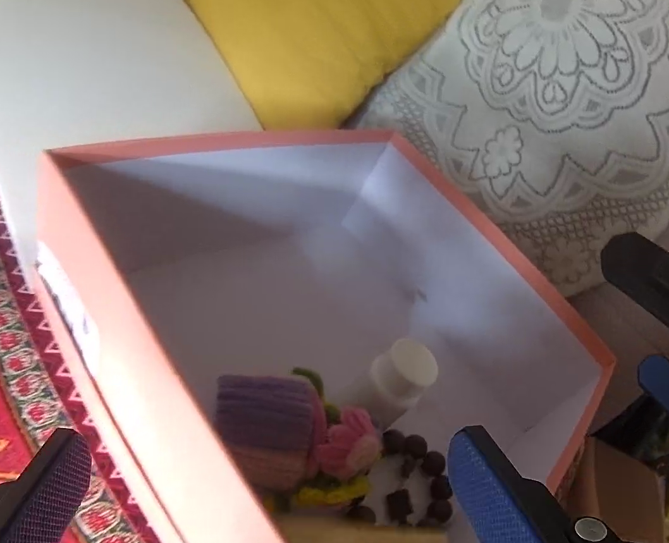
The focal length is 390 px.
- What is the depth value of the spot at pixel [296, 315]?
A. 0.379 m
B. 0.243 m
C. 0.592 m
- A
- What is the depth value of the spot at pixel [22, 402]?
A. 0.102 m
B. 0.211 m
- B
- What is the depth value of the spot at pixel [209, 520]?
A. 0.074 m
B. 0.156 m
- B
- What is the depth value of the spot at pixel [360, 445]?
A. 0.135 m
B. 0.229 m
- B
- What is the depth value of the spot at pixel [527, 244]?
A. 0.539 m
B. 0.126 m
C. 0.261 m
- A
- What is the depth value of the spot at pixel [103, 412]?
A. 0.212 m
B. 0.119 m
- A
